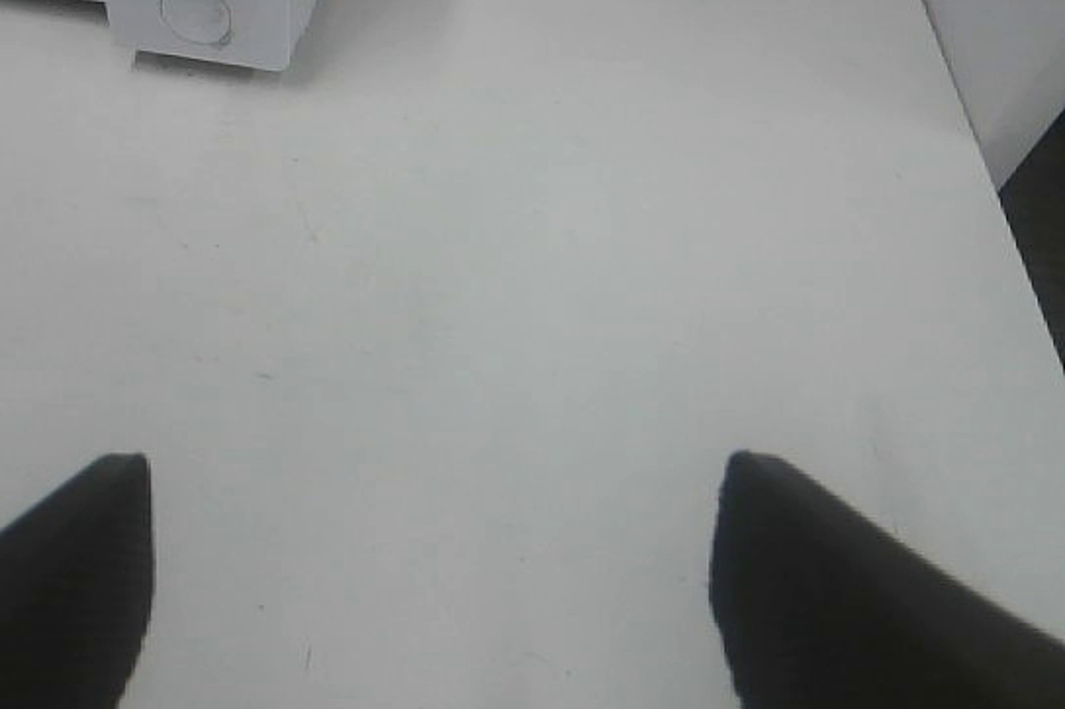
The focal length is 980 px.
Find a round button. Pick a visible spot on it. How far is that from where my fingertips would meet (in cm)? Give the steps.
Where the fingertips would meet: pixel (440, 522), depth ≈ 12.0 cm
Round button: pixel (196, 14), depth ≈ 49.3 cm
Ahead = object depth - fingertip depth = 49.3 - 12.0 = 37.3 cm
Right of the fingertips ≈ -12.2 cm
Down from the fingertips ≈ -15.9 cm
Total distance = √(ahead² + right² + down²) = √(37.3² + (-12.2)² + (-15.9)²) = 42.3 cm
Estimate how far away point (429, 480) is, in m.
0.388
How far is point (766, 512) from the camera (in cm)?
10.6
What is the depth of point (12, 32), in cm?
53.7
